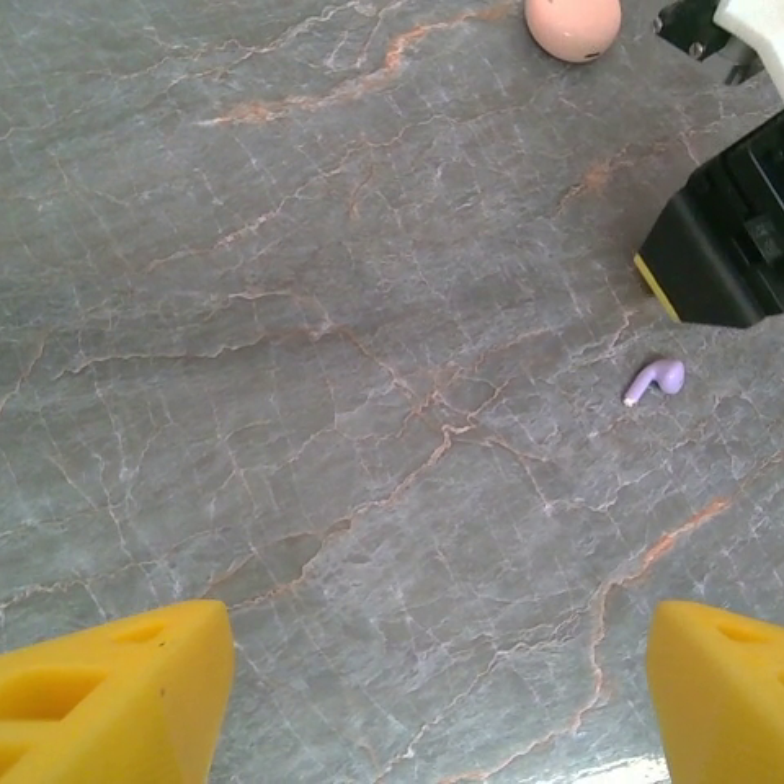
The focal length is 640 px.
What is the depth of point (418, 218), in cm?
28.8
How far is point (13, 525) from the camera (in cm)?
22.2
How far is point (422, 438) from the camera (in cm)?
26.5
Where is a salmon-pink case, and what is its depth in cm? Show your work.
Pixel: (574, 26)
Edge pixels: (530, 31), (618, 31)
Apparent size = 618 − 530 = 88 px
Physical size ≈ 4.4 cm
Depth = focal length × physical size ÷ apparent size = 640 × 4.4 ÷ 88 = 32.0 cm
